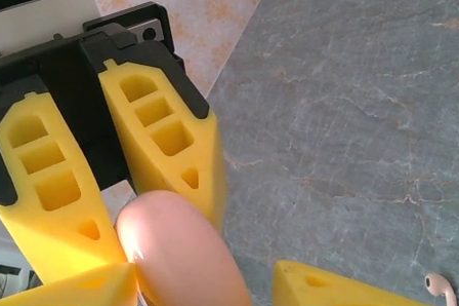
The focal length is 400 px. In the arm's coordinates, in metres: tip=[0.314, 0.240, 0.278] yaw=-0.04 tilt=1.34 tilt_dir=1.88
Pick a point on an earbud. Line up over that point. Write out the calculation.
Earbud: at (439, 285)
Where the gripper would land: (204, 279)
Error right in the image ≈ -0.066 m, ignoring height (the point only appears right of the landing spot because of the viewpoint)
Error up in the image ≈ 0.065 m
Image right, in the arm's axes = (cos(yaw), sin(yaw)) = (cos(-0.04), sin(-0.04)) = (0.999, -0.040)
Image up, in the arm's axes = (-sin(yaw), cos(yaw)) = (0.040, 0.999)
Move = error right * image right + error up * image up = -0.066 * (0.999, -0.040) + 0.065 * (0.040, 0.999) = (-0.063, 0.068) m
Goal = tip + move = (0.314, 0.240) + (-0.063, 0.068) = (0.251, 0.308) m
Distance to move = sqrt((-0.063)^2 + 0.068^2) = 0.093 m
Lined up to begin with (within 0.02 m)? 0.093 >= 0.02, so no
